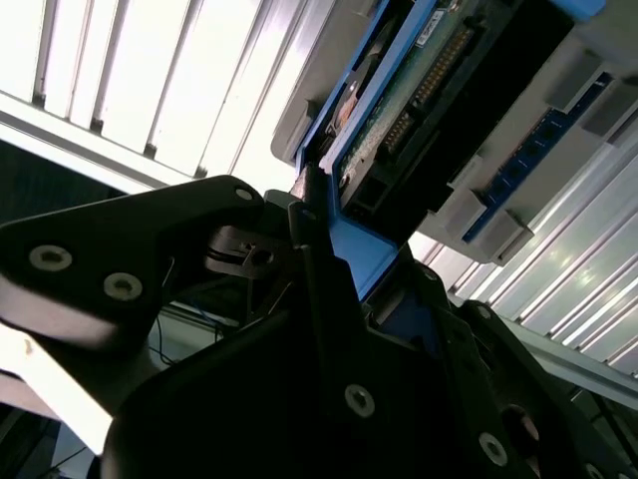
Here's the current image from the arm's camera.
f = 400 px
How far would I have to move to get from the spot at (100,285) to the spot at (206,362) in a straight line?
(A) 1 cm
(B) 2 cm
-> (B)
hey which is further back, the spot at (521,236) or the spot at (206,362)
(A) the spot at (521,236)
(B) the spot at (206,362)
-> (A)
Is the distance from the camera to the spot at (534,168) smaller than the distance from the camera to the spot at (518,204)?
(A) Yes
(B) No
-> (A)
